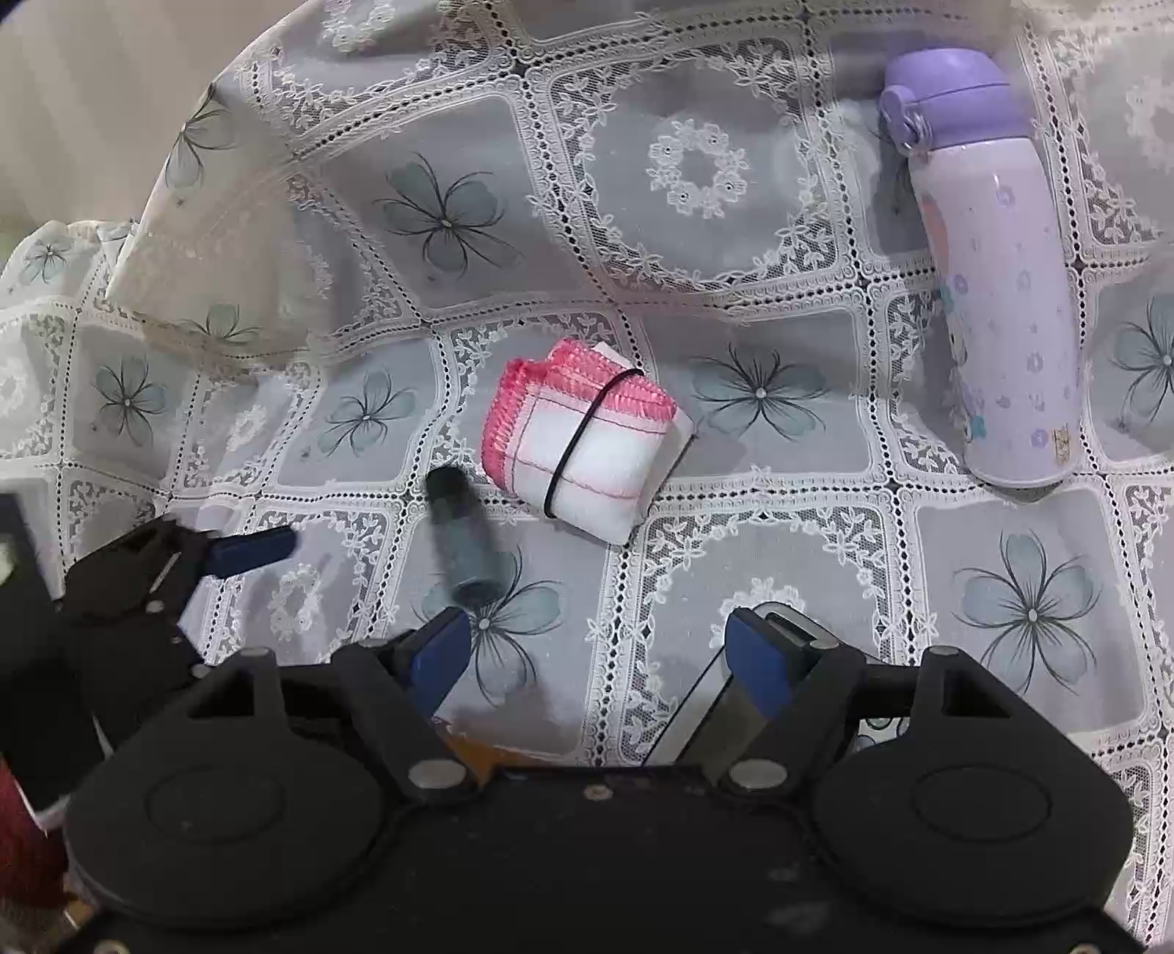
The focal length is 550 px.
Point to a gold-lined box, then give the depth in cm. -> This photo doesn't show any gold-lined box.
Find any cloth and give the pixel. -> (588, 459)
Find the distance between the purple bottle and the camera. Answer in cm. -> 16.5 centimeters
